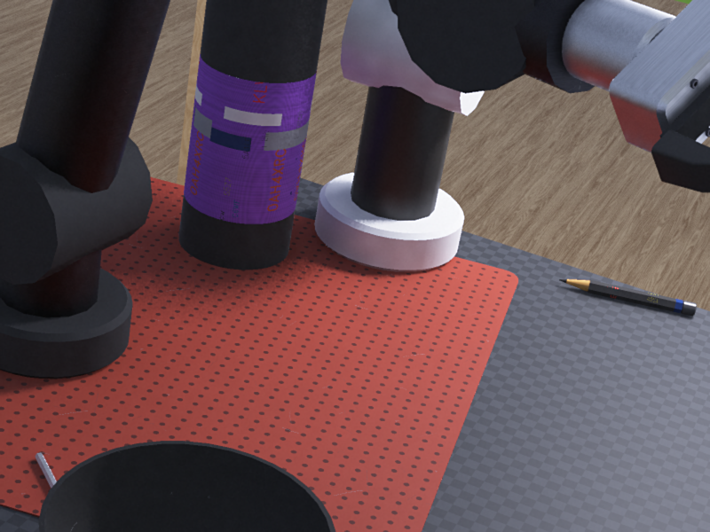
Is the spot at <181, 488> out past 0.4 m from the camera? yep
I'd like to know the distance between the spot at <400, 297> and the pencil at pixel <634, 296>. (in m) 0.196
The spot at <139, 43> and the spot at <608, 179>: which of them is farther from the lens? spot at <608, 179>
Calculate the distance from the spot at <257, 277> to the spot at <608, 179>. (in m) 2.850
